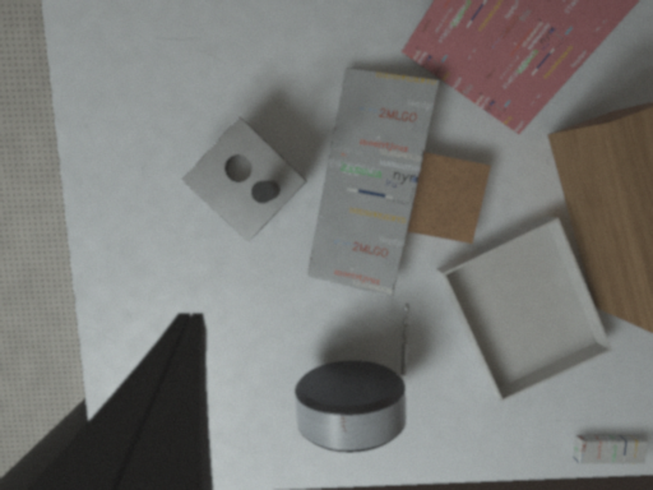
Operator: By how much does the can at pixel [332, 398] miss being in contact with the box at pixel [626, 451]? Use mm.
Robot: 172 millimeters
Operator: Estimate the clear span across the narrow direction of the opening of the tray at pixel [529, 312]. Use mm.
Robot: 97 millimeters
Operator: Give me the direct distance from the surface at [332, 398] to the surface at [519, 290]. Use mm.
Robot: 186 millimeters
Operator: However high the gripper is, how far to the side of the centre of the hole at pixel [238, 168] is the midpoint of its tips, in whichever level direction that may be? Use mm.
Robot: 51 millimeters
